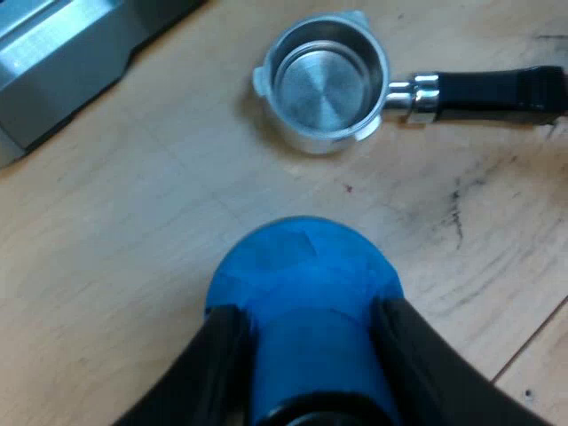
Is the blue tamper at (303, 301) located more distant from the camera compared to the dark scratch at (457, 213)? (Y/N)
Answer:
N
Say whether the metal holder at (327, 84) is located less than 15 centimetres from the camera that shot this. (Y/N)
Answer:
N
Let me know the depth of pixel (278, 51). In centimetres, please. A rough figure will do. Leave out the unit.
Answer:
25
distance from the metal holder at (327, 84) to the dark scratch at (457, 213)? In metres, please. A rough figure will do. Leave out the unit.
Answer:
0.10
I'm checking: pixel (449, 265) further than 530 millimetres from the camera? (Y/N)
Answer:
N
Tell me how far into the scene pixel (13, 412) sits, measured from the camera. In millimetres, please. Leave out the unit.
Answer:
240
